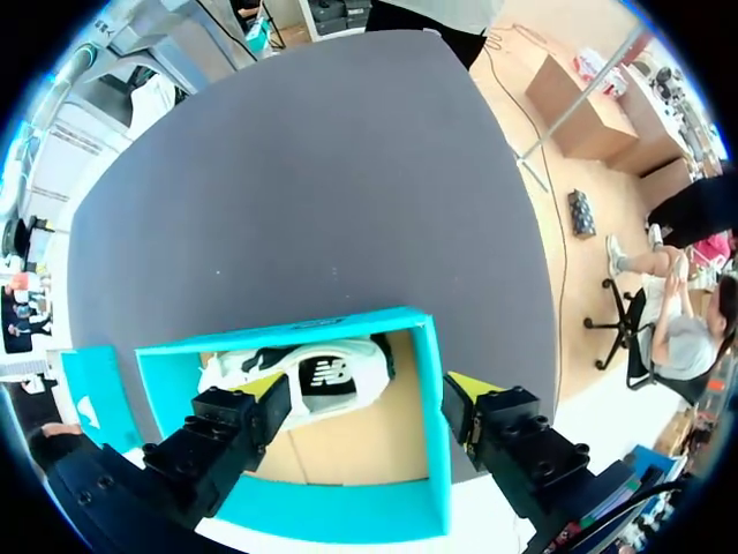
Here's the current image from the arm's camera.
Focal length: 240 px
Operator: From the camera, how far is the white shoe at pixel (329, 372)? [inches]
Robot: I'd say 10.9 in.
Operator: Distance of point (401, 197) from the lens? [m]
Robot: The camera is 0.331 m from point (401, 197).
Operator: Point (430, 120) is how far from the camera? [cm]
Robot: Somewhere near 33.4 cm.
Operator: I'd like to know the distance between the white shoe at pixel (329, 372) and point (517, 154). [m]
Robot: About 1.441 m.
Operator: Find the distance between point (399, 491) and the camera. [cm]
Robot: Its depth is about 27.9 cm.
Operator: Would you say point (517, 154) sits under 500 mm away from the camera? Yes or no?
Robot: No
